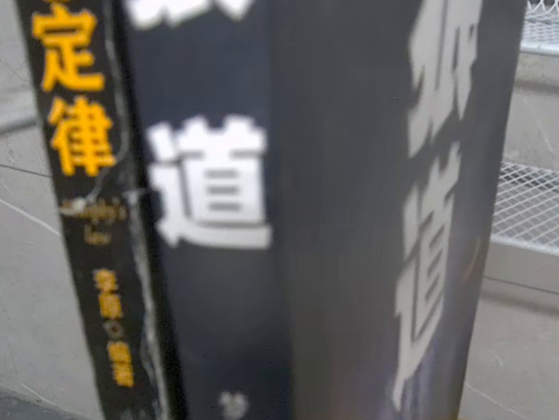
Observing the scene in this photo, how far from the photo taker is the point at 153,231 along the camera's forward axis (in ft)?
0.247

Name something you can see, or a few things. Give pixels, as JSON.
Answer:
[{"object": "black wolf book", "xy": [346, 235]}]

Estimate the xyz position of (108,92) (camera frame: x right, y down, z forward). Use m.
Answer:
(-0.021, -0.013, 0.070)

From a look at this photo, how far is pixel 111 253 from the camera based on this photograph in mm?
76

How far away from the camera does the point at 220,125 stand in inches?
1.98

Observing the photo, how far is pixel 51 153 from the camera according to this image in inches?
2.94

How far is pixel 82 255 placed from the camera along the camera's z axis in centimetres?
7.8

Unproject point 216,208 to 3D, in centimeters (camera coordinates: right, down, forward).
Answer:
(-0.6, 0.0, 5.3)

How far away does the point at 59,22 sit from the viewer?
0.070m

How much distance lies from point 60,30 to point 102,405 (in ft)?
0.166

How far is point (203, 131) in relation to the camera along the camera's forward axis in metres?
0.051

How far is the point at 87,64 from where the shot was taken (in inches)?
2.76

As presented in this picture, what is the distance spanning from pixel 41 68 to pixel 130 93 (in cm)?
1.1
